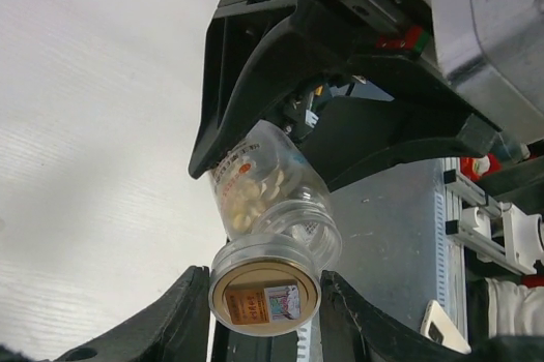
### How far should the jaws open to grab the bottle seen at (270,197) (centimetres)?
5

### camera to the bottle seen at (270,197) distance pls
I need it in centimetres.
17

